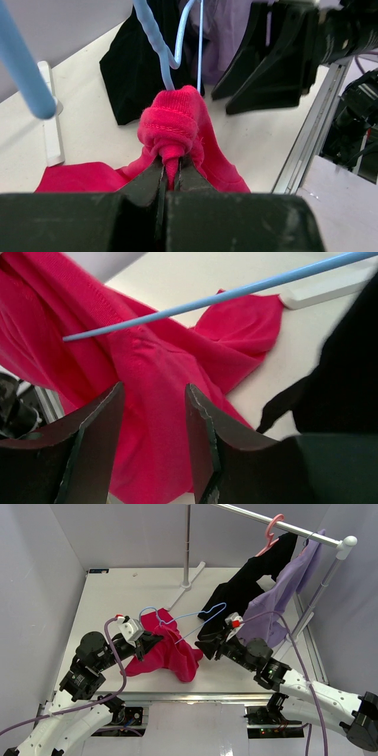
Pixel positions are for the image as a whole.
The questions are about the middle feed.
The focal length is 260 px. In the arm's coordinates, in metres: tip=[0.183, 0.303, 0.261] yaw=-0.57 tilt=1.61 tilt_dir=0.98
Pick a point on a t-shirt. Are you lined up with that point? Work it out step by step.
T-shirt: at (151, 364)
Spot straight below the gripper: (224, 497)
Gap right in the picture ≈ -0.012 m
Gap up in the picture ≈ 0.039 m
Picture right, in the arm's axes = (cos(yaw), sin(yaw)) = (cos(-0.57), sin(-0.57)) = (0.842, -0.540)
Picture up, in the arm's axes = (-sin(yaw), cos(yaw)) = (0.540, 0.842)
Move = gap right · picture right + gap up · picture up = -0.012 · (0.842, -0.540) + 0.039 · (0.540, 0.842) = (0.011, 0.039) m
Goal = tip + move = (0.183, 0.303) + (0.011, 0.039) = (0.194, 0.342) m
Distance to move = √(0.011² + 0.039²) = 0.041 m
Lined up (within 0.02 m)? 0.041 ≥ 0.02, so no
